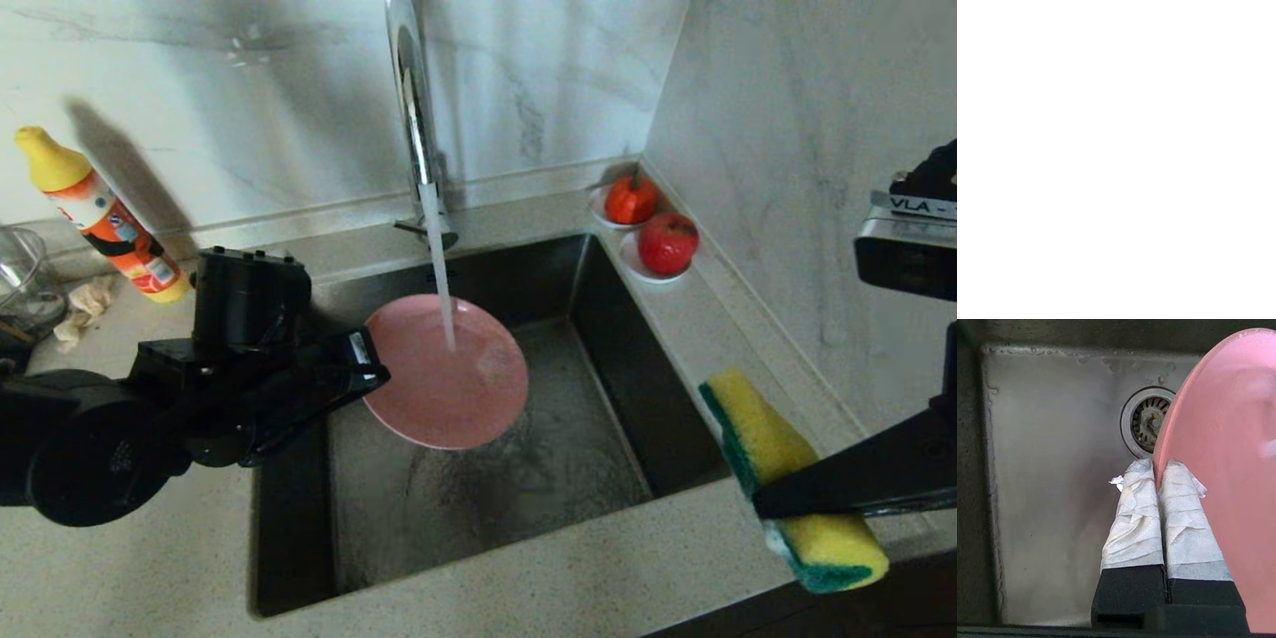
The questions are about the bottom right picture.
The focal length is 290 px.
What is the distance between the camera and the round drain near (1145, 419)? 47.2 centimeters, roughly.
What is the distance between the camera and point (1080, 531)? 43.4 centimeters, roughly.
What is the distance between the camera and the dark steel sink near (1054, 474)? 42.8 centimeters, roughly.
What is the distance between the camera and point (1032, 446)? 42.0 centimeters, roughly.
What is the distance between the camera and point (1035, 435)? 42.2 centimeters, roughly.
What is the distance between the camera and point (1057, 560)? 42.2 centimeters, roughly.
